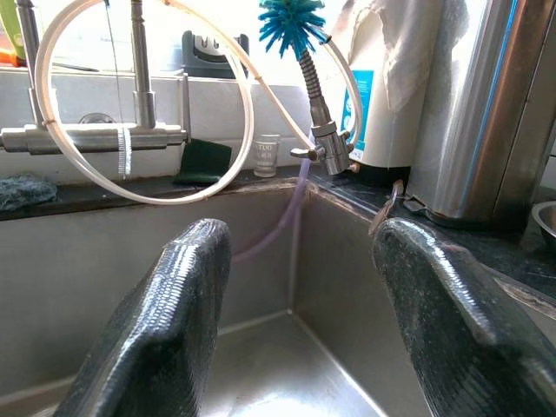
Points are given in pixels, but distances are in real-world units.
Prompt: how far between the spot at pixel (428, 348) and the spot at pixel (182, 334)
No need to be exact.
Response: About 5 cm.

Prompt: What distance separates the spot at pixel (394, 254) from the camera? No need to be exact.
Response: Its depth is about 9 cm.

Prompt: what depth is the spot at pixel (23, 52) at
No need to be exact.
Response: About 33 cm.

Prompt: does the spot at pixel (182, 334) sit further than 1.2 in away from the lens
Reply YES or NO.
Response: YES.

